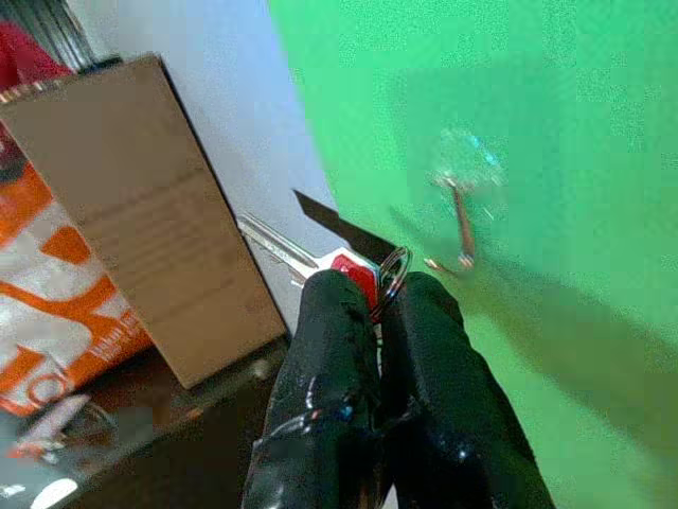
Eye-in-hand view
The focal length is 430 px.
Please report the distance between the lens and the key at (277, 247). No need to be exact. 13 centimetres
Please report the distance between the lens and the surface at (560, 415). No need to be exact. 12 centimetres
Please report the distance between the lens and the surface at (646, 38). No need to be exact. 6 centimetres
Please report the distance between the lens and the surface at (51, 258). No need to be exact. 60 centimetres
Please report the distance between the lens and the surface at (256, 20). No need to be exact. 18 centimetres
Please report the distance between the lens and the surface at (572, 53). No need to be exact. 7 centimetres
